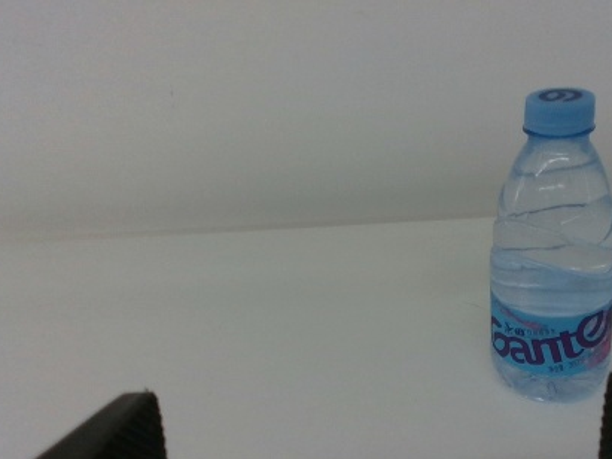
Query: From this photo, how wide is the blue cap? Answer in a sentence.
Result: Width-wise, the blue cap comes in at 3.0cm.
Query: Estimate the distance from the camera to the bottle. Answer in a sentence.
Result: Judging by eye, the bottle is 32.8cm from the camera.
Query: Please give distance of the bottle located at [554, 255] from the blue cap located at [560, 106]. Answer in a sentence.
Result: The Euclidean distance from the bottle located at [554, 255] to the blue cap located at [560, 106] measures 7.0cm.
